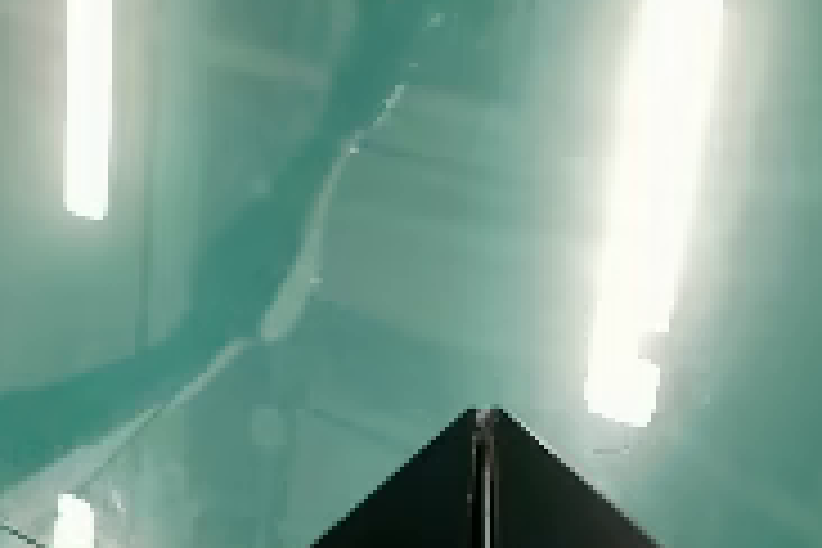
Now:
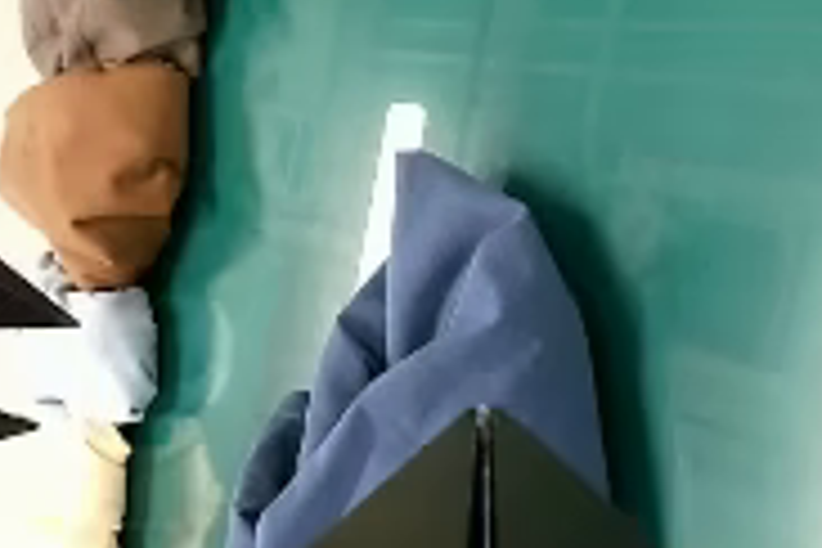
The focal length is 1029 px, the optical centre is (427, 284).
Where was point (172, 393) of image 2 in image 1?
out of view
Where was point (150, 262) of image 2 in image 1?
out of view
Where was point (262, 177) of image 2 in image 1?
out of view
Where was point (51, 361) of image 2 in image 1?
out of view
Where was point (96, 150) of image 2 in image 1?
out of view
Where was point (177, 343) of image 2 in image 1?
out of view
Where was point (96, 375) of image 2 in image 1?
out of view
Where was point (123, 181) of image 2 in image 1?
out of view
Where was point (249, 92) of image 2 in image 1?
out of view
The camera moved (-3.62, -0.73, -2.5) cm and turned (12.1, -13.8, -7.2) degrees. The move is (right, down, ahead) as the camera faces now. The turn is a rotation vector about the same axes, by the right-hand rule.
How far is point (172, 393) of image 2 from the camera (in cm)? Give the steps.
Match in image 1: out of view, so can't triangulate
Depth ≈ 76.3 cm
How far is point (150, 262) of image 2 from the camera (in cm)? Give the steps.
Match in image 1: out of view, so can't triangulate
Depth ≈ 80.9 cm
